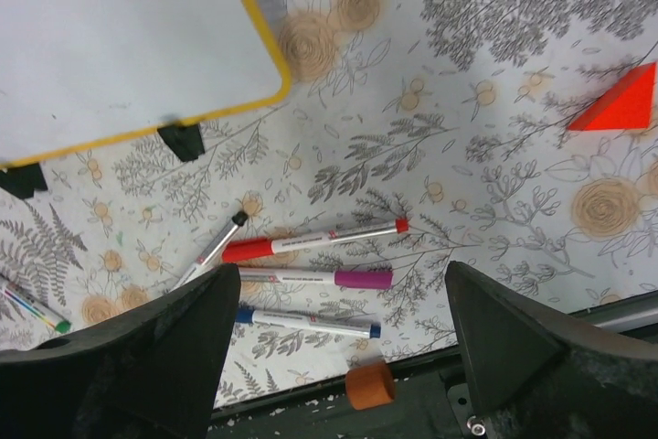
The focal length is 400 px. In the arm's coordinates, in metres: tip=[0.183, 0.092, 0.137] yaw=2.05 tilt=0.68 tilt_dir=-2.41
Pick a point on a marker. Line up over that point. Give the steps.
Marker: at (259, 247)
Going straight down, the gripper lands at: (382, 208)
Error right in the picture: about -0.090 m
Error up in the picture: about -0.030 m
Picture right, in the arm's axes = (cos(yaw), sin(yaw)) = (cos(2.05), sin(2.05)) = (-0.461, 0.887)
Picture up, in the arm's axes = (-sin(yaw), cos(yaw)) = (-0.887, -0.461)
Move = error right * picture right + error up * picture up = -0.090 * (-0.461, 0.887) + (-0.030) * (-0.887, -0.461) = (0.068, -0.066) m
New position = tip + move = (0.183, 0.092) + (0.068, -0.066) = (0.251, 0.026) m
Distance to move = sqrt(0.068^2 + (-0.066)^2) = 0.095 m
Already lined up (within 0.02 m)? 0.095 >= 0.02, so no
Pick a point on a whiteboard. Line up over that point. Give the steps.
Whiteboard: at (80, 72)
Going straight down, the gripper lands at: (382, 208)
Error right in the picture: about -0.169 m
Error up in the picture: about 0.088 m
Picture right, in the arm's axes = (cos(yaw), sin(yaw)) = (cos(2.05), sin(2.05)) = (-0.461, 0.887)
Picture up, in the arm's axes = (-sin(yaw), cos(yaw)) = (-0.887, -0.461)
Move = error right * picture right + error up * picture up = -0.169 * (-0.461, 0.887) + 0.088 * (-0.887, -0.461) = (0.000, -0.190) m
New position = tip + move = (0.183, 0.092) + (0.000, -0.190) = (0.183, -0.098) m
Distance to move = sqrt(0.000^2 + (-0.190)^2) = 0.190 m
Already lined up (within 0.02 m)? 0.190 >= 0.02, so no
